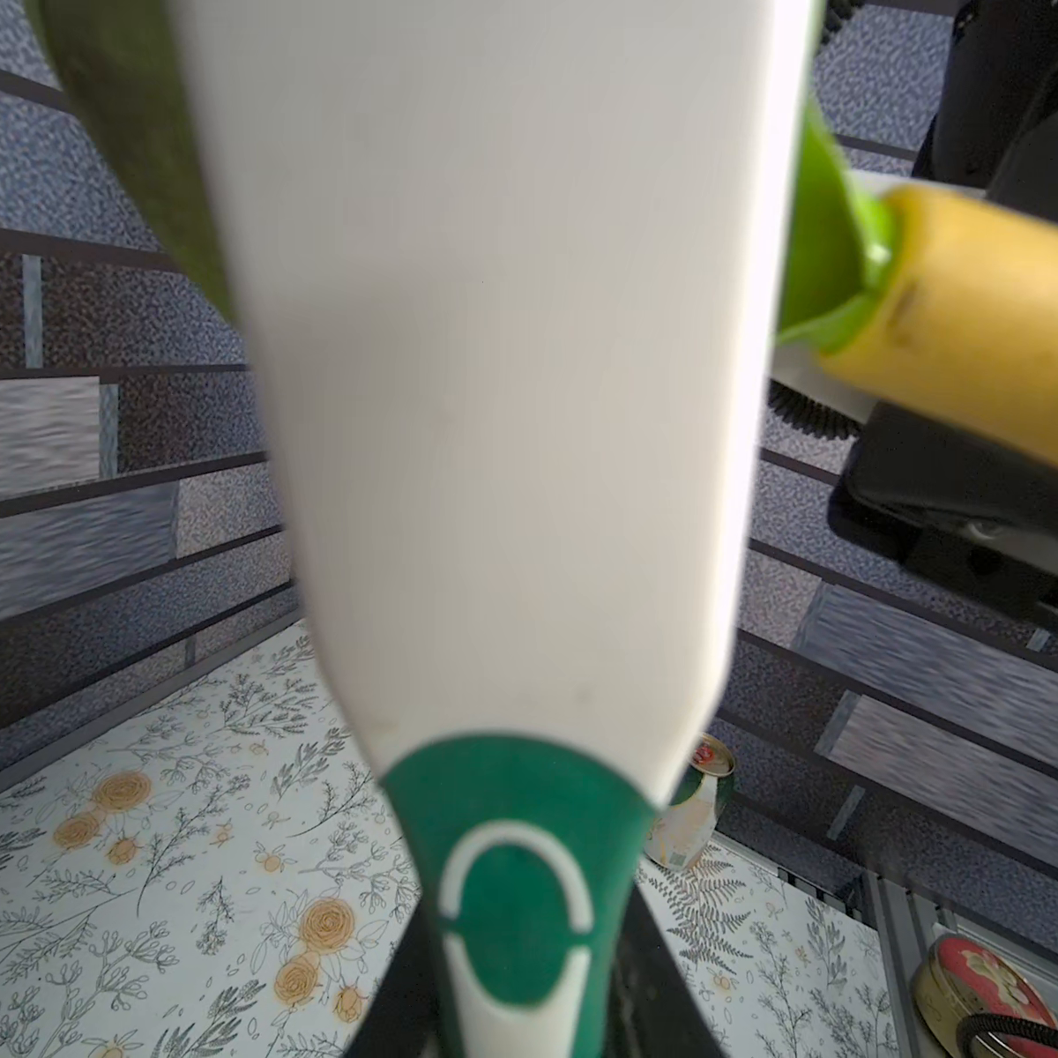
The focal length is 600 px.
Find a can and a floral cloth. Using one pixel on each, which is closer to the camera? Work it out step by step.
Can: pixel (680, 835), depth ≈ 55.2 cm
Floral cloth: pixel (168, 905), depth ≈ 42.3 cm
Compare the depths: 42.3 < 55.2
Answer: floral cloth
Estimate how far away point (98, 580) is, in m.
0.524
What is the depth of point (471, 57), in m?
0.041
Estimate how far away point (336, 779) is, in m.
0.556
